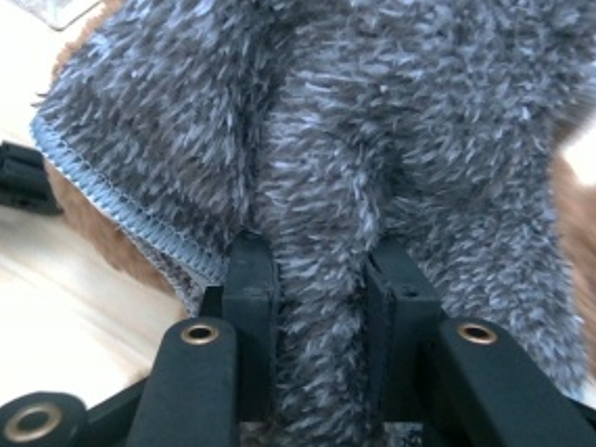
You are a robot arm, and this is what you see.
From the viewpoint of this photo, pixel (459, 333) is 7.3cm away.
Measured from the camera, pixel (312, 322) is 8.7cm away.
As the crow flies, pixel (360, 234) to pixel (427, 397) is 3.2cm.
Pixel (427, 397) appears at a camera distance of 7.7cm.
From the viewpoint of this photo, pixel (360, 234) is 9.0cm away.
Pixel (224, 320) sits 7.5cm from the camera.
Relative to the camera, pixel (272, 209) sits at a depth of 8.9cm.
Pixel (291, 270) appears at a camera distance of 8.9cm.
